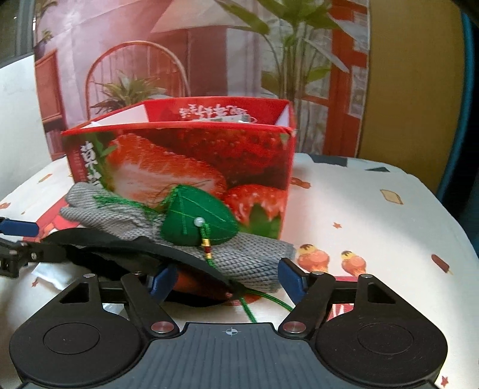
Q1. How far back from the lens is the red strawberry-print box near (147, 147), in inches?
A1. It's 8.8 inches away.

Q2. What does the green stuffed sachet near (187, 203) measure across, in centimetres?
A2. About 6.6 centimetres, judging by the image.

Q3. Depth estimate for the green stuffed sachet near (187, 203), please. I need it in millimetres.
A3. About 201 millimetres from the camera.

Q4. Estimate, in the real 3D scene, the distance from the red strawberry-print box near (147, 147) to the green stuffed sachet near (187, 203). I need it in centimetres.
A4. The distance is about 8.1 centimetres.

